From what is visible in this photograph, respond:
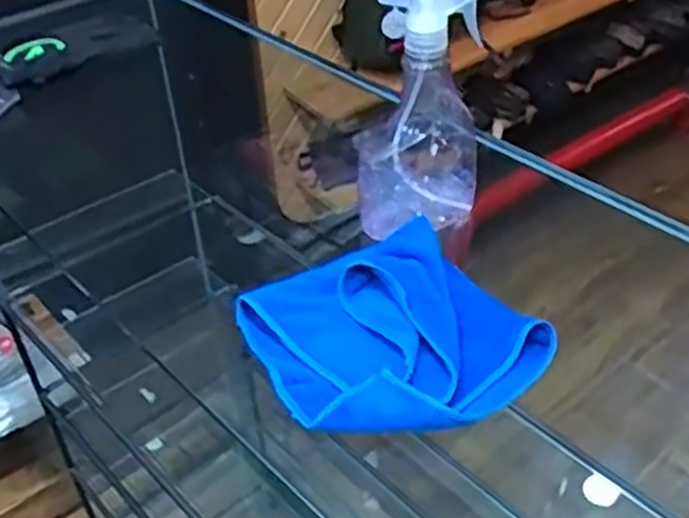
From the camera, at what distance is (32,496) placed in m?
1.725

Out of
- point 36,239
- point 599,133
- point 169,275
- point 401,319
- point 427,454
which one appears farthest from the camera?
point 599,133

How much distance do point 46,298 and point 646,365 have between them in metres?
1.487

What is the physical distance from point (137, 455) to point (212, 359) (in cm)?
22.0

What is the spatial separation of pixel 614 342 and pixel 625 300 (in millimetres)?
356

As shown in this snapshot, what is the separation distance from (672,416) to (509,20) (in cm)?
115.9

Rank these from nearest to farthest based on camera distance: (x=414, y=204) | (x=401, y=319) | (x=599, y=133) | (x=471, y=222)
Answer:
(x=401, y=319) → (x=414, y=204) → (x=471, y=222) → (x=599, y=133)

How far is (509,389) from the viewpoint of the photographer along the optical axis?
1.756 ft

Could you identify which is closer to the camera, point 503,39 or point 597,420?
point 597,420

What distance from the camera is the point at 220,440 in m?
1.759

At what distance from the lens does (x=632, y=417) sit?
2.012 m

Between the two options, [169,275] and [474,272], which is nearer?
[169,275]

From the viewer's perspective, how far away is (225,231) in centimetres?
186.9

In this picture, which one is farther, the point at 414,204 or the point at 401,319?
the point at 414,204

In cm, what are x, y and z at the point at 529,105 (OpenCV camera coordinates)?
(57.1, -47.4, 253.9)

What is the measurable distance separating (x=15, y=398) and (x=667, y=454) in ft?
4.643

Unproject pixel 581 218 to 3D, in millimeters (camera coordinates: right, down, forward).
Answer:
(689, -118, 2379)

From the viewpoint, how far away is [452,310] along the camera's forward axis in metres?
0.579

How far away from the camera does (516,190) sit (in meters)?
2.264

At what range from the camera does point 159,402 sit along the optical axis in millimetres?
1505

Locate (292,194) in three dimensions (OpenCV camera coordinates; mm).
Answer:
(-139, -174, 2231)

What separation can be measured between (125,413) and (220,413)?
0.205m

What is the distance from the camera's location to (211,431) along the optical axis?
5.760 feet
